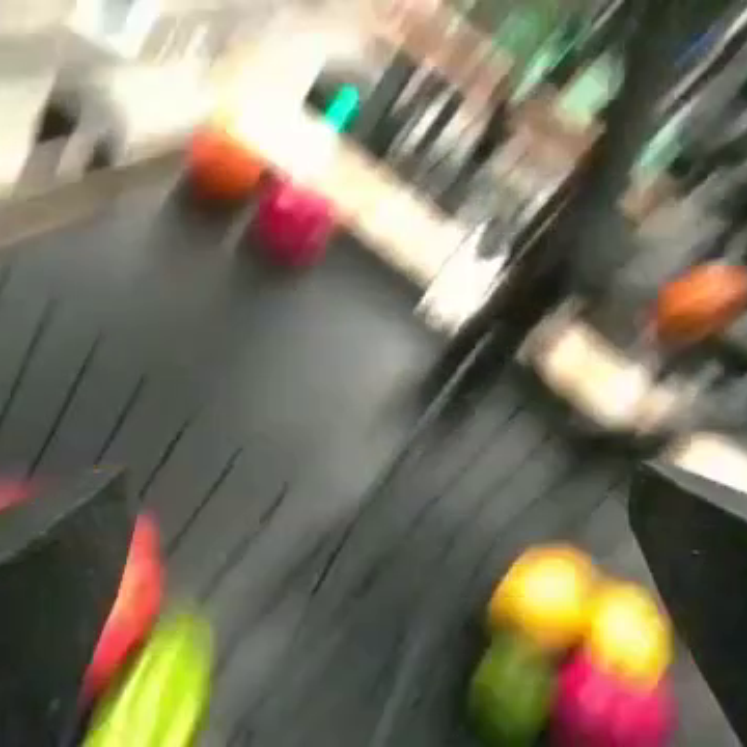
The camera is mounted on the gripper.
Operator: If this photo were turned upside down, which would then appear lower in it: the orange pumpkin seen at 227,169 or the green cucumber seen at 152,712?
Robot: The orange pumpkin.
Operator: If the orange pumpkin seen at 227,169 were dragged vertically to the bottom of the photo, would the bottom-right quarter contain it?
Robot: No.
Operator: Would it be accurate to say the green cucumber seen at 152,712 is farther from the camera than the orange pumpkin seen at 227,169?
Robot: No.
